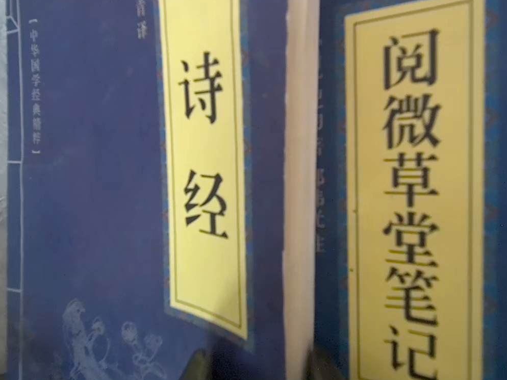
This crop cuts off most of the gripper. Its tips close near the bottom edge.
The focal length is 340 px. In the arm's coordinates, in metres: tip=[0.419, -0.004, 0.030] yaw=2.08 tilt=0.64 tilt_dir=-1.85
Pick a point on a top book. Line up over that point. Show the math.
Top book: pixel (109, 189)
Spot straight below the gripper: (265, 369)
Error right in the image: about -0.060 m
Error up in the image: about 0.044 m
Image right, in the arm's axes = (cos(yaw), sin(yaw)) = (cos(2.08), sin(2.08)) = (-0.487, 0.873)
Image up, in the arm's axes = (-sin(yaw), cos(yaw)) = (-0.873, -0.487)
Move = error right * image right + error up * image up = -0.060 * (-0.487, 0.873) + 0.044 * (-0.873, -0.487) = (-0.009, -0.074) m
Target = tip + move = (0.419, -0.004) + (-0.009, -0.074) = (0.410, -0.078) m
Length of the move = sqrt((-0.009)^2 + (-0.074)^2) = 0.075 m
Lined up before the move (within 0.02 m)? 0.075 >= 0.02, so no
